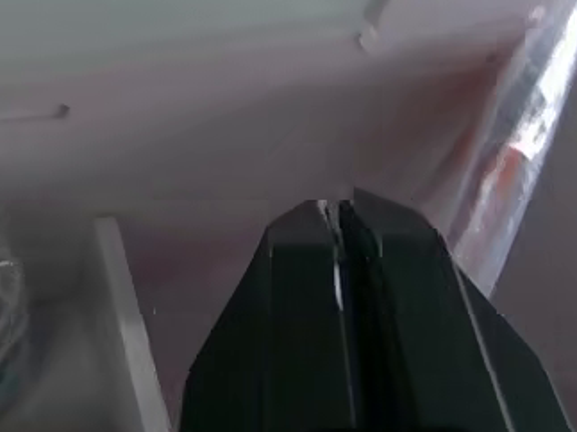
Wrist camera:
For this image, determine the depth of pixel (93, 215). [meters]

I'd estimate 0.146 meters.

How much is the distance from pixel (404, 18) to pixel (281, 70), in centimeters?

Approximately 2.4 centimeters.

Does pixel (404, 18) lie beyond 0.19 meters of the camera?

nope

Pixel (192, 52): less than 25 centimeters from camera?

yep

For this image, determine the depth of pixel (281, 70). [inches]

Somewhere near 4.8 inches.

